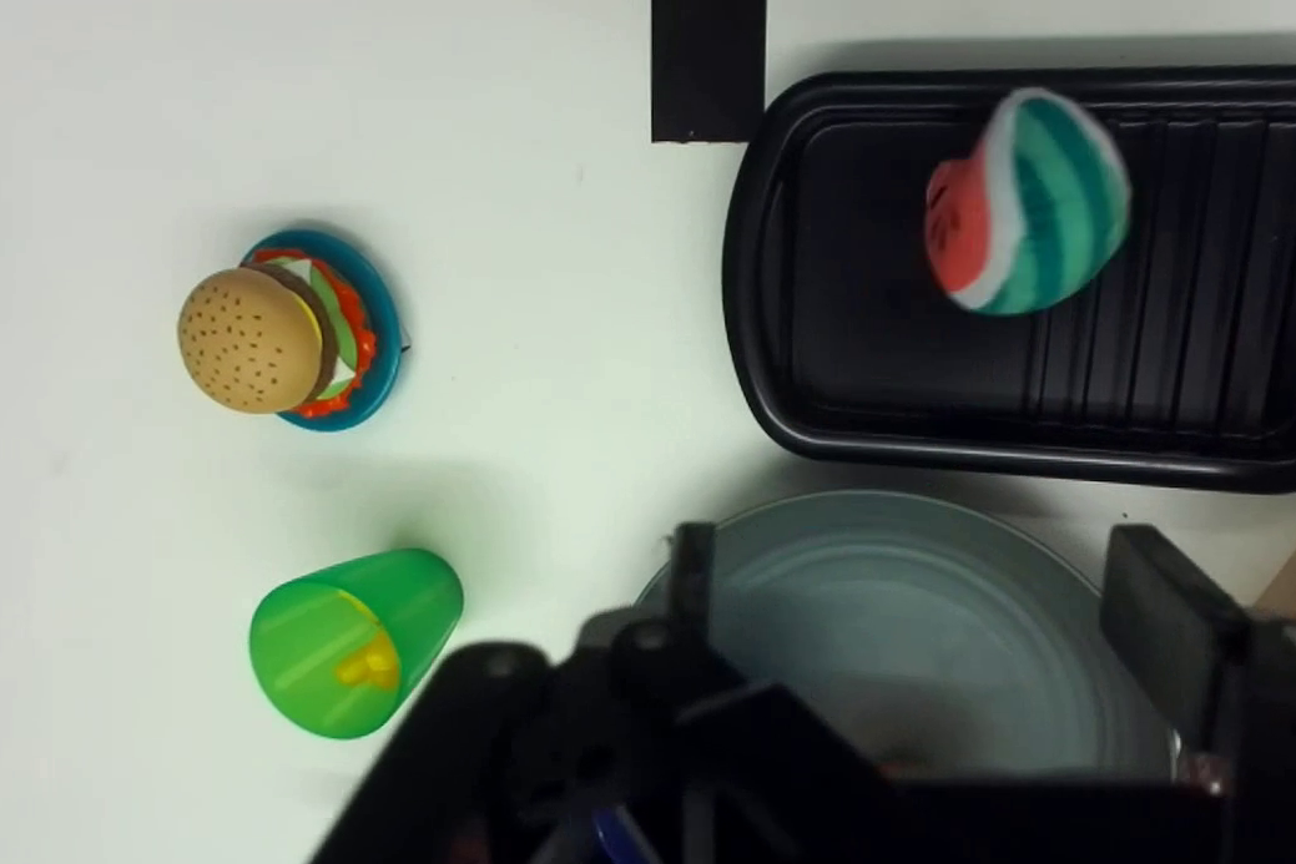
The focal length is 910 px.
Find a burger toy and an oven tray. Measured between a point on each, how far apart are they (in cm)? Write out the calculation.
Burger toy: pixel (271, 337), depth ≈ 40.2 cm
Oven tray: pixel (906, 363), depth ≈ 40.1 cm
Gap in the image plane ≈ 27.9 cm
Depth gap = 40.2 − 40.1 = 0.1 cm
Straight-line distance = √(gap in the image plane² + depth gap²) = √(27.9² + 0.1²) = 27.9 cm
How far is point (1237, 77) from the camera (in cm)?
32.4
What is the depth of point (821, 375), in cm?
41.1
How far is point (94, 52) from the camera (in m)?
0.460
